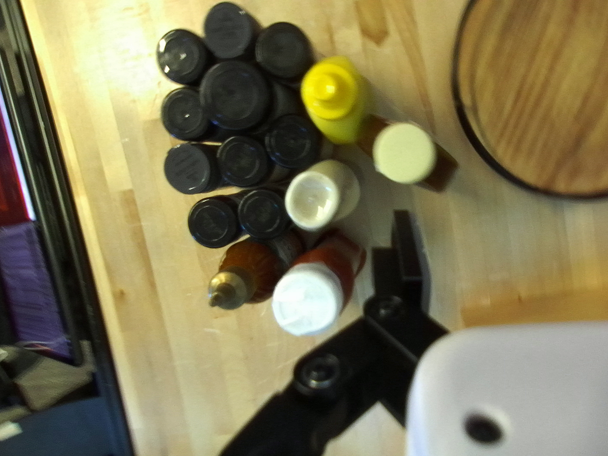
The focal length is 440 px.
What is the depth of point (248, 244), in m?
0.382
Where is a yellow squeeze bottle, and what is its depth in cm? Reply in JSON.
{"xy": [333, 82], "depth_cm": 30.7}
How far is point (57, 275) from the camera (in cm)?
50.2
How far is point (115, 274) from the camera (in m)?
0.510
